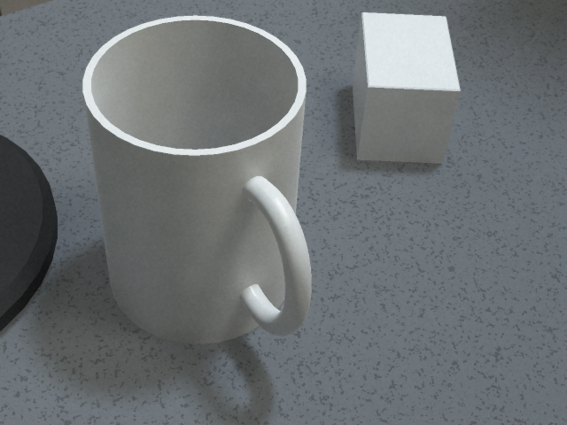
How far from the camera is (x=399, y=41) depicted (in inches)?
18.41

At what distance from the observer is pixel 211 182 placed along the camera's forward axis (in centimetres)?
32.2

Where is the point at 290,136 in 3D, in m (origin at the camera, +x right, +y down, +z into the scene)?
(0.002, -0.028, 0.333)

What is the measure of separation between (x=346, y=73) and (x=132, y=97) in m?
0.18

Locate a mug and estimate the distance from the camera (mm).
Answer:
(203,200), 328 mm

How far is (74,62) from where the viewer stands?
523mm

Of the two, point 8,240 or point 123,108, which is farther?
point 8,240

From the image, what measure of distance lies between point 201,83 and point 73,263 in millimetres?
105

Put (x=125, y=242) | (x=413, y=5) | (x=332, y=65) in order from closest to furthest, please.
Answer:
(x=125, y=242)
(x=332, y=65)
(x=413, y=5)

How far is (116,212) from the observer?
1.149 ft

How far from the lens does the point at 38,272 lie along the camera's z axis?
0.40 m

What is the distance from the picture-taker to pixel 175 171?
0.32m

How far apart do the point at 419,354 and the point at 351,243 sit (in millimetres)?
69

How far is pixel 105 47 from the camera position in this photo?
35.1 cm

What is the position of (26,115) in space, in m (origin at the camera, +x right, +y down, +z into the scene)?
(-0.139, -0.052, 0.489)

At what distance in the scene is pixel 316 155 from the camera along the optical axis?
47.8 centimetres

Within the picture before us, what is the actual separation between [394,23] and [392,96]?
5.4 cm

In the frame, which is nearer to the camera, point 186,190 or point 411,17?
point 186,190
